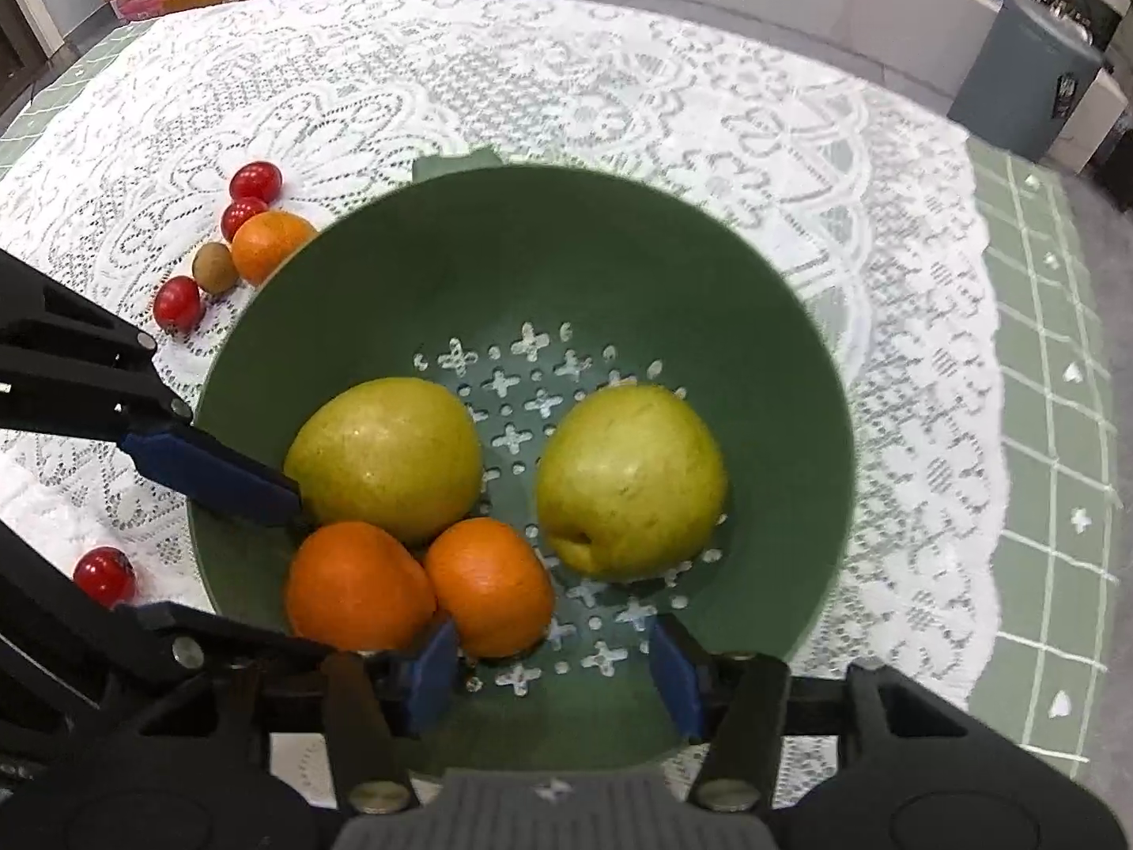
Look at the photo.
Work out how far the yellow-green fruit at pixel (390, 455) is from the camera's viewpoint. Reply in plain English. Answer: About 17.9 centimeters.
If you stretched a string from the yellow-green fruit at pixel (390, 455) straight to the small brown fruit at pixel (214, 272), how long would it be? Reply in plain English. Answer: Close to 18.2 centimeters.
Estimate the true distance between the red tomato at pixel (258, 179) and the green bowl at pixel (565, 283). Reply in plain English. Answer: About 20.5 centimeters apart.
Before the grasp: does the yellow-green fruit at pixel (390, 455) fit within a 10 centimeters grip aperture? Answer: yes
